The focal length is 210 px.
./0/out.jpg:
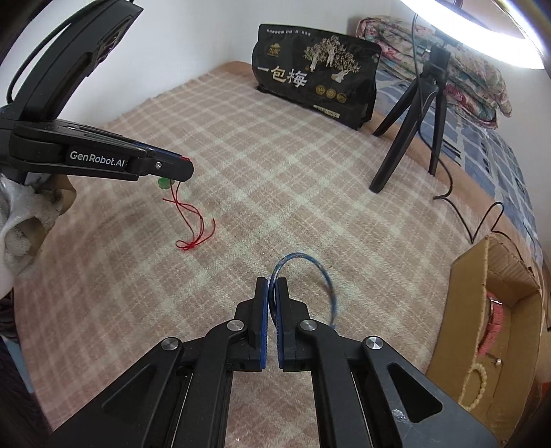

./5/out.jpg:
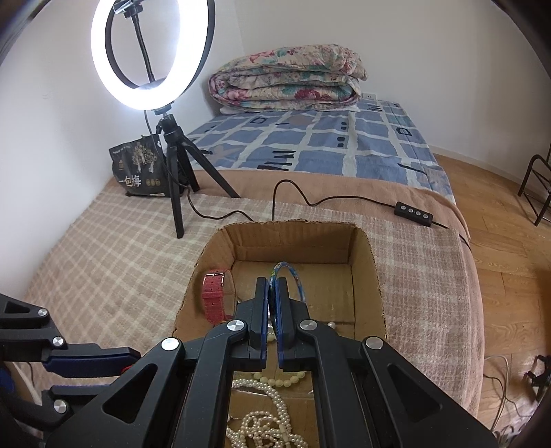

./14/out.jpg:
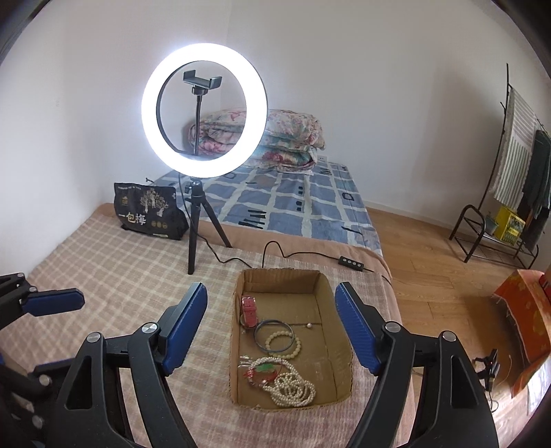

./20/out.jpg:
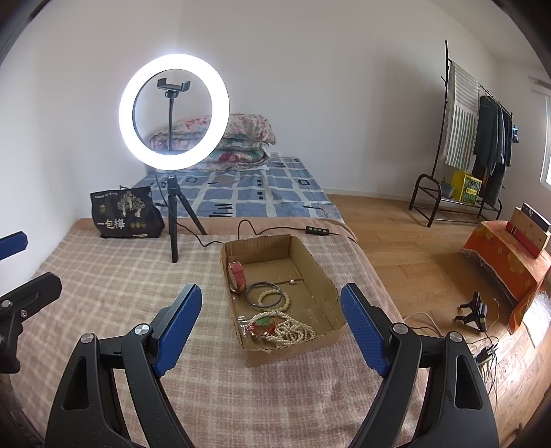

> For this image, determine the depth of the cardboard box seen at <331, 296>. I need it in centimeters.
About 35.3 cm.
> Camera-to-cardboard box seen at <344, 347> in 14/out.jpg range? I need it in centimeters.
About 28.1 cm.
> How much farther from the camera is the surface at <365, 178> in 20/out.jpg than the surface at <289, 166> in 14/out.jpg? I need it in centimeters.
63.5 cm.
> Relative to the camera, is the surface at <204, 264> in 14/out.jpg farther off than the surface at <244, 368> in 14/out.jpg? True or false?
True.
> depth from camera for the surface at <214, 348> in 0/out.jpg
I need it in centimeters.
About 6.5 cm.
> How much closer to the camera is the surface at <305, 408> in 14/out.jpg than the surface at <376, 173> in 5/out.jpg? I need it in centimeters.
22.5 cm.
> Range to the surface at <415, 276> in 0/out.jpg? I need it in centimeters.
About 16.8 cm.
